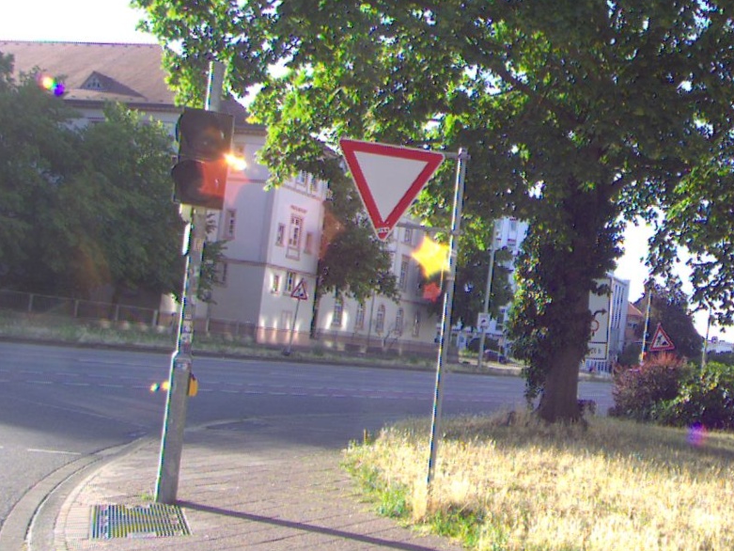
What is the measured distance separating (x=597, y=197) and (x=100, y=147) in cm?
3489

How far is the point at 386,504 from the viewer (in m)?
7.76

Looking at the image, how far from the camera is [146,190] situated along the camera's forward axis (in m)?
49.9

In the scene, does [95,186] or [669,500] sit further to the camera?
[95,186]

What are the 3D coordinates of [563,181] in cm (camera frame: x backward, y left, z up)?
(-903, -193, 89)

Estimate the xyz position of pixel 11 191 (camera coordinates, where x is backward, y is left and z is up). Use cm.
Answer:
(-4397, 1466, 325)

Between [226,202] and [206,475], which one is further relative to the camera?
[206,475]

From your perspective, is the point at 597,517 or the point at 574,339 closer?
the point at 597,517

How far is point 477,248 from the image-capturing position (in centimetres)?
1288

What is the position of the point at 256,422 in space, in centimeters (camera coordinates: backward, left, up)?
(-1509, 168, -223)

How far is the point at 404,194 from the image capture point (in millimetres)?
7451

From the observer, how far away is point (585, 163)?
385 inches

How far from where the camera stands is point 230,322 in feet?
200

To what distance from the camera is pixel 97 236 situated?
152ft

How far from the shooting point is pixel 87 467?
9.95 metres

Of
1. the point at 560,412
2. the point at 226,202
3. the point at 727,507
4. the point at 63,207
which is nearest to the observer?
the point at 226,202

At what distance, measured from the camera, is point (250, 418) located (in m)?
15.5

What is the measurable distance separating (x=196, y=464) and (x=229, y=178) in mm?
3609

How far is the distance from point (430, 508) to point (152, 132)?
46.3 m

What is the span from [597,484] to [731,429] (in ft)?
39.7

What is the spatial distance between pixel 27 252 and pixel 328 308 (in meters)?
33.1

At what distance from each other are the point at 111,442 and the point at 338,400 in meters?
10.8

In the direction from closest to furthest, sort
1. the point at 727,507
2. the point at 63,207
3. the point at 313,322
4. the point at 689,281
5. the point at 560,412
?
the point at 727,507
the point at 689,281
the point at 560,412
the point at 63,207
the point at 313,322
